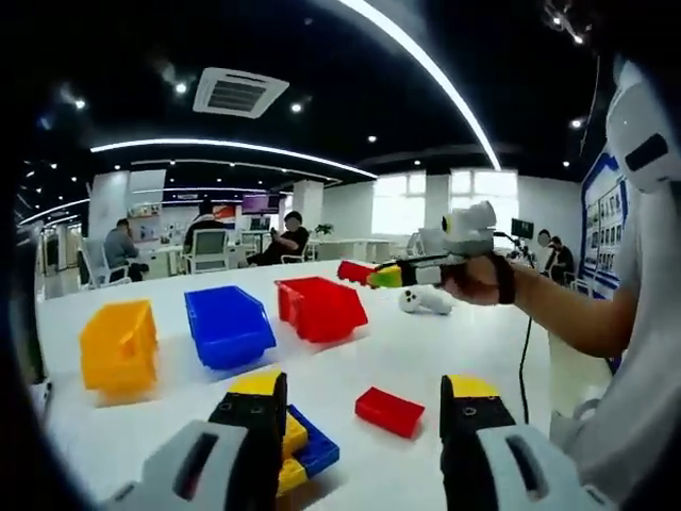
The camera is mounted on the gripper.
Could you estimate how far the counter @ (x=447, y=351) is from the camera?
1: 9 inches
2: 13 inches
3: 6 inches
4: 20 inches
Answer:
2
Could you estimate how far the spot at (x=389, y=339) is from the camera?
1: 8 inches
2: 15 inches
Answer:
2
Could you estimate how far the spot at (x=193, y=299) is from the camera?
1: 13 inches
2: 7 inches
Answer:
1
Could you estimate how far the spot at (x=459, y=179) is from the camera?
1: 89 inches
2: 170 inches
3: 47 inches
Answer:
2
